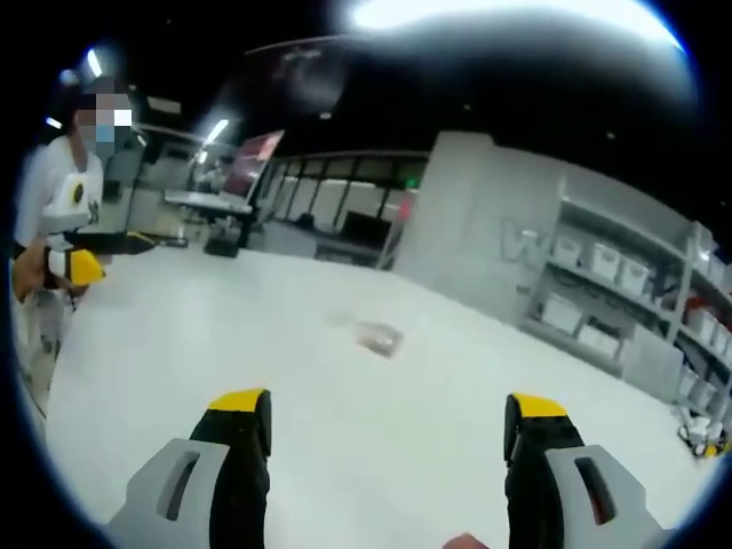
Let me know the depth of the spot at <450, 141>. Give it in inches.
Approximately 110.0 in.

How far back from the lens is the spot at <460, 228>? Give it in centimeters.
Approximately 272.0 cm.

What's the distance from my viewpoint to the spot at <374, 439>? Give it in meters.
Approximately 0.179 m.

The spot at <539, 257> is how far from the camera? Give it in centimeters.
Approximately 232.5 cm.

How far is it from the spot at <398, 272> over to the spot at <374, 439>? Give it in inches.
Approximately 116.8 in.

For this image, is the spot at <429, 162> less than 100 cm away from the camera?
No.

